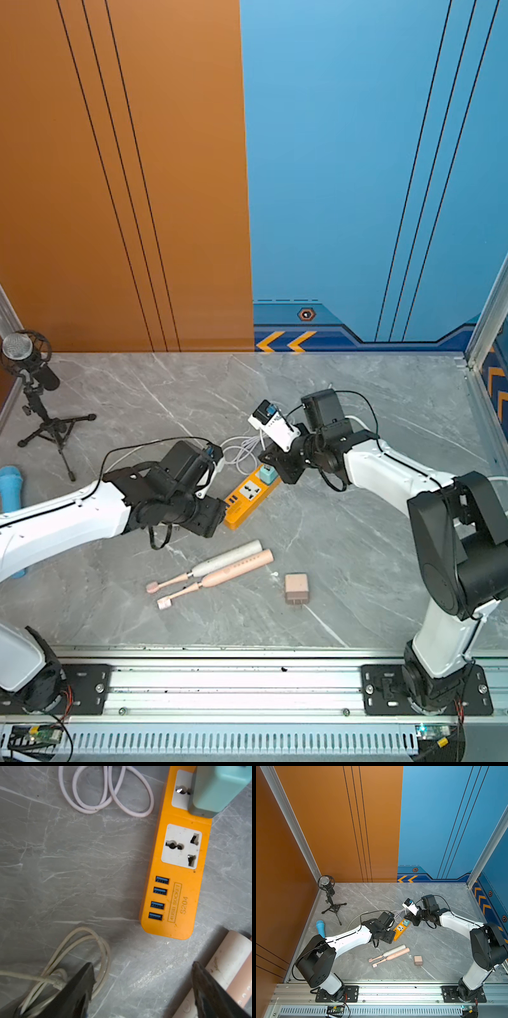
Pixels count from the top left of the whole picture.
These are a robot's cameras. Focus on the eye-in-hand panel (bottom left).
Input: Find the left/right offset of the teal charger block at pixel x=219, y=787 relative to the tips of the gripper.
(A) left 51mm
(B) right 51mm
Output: B
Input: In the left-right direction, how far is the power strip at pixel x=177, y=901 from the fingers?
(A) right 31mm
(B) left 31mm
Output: A
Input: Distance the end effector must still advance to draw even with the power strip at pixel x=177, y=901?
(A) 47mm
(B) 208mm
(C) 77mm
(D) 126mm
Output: A
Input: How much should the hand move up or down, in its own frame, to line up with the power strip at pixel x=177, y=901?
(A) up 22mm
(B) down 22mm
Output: A
